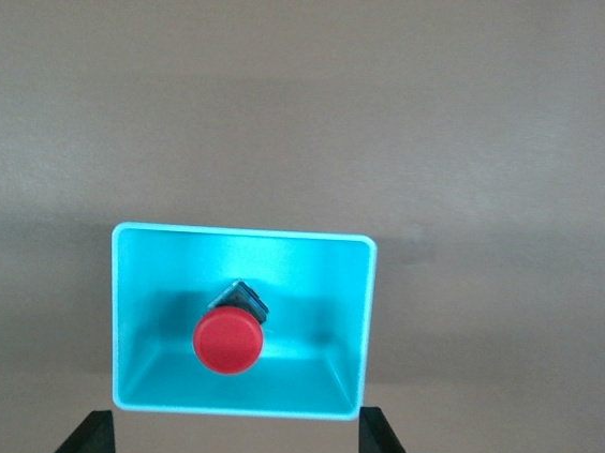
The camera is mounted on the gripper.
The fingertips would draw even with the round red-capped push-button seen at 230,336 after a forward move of 6.3 centimeters.
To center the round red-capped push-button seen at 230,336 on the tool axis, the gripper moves 0.9 centimeters left and 1.6 centimeters up.
